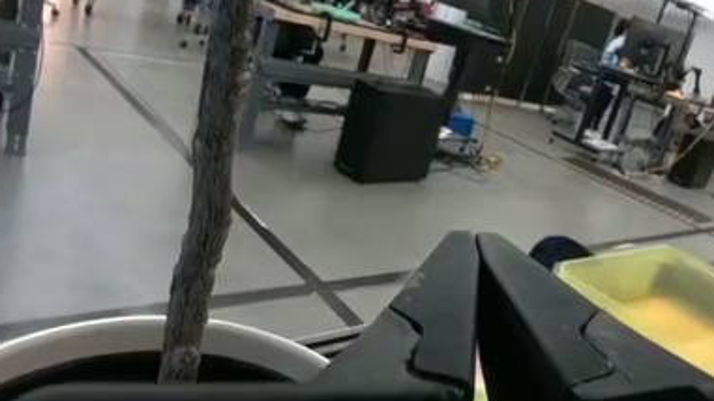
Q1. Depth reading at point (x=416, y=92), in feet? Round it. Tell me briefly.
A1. The depth of point (x=416, y=92) is 12 feet.

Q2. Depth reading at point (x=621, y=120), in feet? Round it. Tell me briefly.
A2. The depth of point (x=621, y=120) is 19 feet.

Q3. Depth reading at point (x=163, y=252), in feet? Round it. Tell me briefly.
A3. The depth of point (x=163, y=252) is 8 feet.

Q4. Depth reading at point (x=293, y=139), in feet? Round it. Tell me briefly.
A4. The depth of point (x=293, y=139) is 14 feet.

